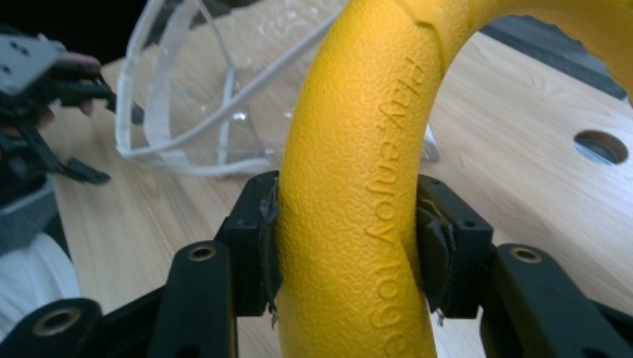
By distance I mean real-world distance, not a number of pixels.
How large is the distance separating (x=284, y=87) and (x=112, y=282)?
0.305 meters

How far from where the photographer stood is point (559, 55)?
1.356 meters

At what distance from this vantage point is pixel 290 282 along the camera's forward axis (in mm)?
80

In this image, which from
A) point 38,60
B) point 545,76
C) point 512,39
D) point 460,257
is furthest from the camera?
point 512,39

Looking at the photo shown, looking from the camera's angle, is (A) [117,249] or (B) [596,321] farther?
(A) [117,249]

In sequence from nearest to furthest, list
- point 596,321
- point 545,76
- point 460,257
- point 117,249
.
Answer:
point 596,321, point 460,257, point 117,249, point 545,76

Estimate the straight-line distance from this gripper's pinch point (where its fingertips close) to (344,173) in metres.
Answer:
0.037

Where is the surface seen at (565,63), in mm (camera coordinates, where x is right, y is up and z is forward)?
(1031, 477, 1332)

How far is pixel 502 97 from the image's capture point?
1.308 feet

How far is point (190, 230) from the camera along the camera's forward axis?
33.4 centimetres

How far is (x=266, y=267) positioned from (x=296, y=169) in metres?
0.025

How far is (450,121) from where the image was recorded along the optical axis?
385 mm

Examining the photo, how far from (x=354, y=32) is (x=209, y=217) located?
0.297m

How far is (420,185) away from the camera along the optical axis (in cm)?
9.2

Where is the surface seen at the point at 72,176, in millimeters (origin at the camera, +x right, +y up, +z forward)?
(-238, 2, 315)

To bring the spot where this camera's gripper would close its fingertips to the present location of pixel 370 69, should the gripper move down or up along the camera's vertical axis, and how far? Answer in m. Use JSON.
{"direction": "up", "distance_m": 0.033}

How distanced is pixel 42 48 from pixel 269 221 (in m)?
0.337

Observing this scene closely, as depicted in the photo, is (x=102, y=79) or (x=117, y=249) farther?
(x=102, y=79)

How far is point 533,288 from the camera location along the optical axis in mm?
58

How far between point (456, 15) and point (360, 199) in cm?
5.5

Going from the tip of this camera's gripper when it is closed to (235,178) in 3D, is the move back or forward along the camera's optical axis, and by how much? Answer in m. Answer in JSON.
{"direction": "forward", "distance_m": 0.254}

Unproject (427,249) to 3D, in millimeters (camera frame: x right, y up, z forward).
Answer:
(27, -17, 78)

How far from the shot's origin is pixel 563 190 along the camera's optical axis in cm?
32.0

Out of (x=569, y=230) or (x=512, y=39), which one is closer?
(x=569, y=230)

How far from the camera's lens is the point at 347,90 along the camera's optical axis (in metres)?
0.079

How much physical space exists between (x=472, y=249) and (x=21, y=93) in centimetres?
36.6

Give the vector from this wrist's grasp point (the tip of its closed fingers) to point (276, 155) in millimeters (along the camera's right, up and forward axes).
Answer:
(-54, 33, 262)
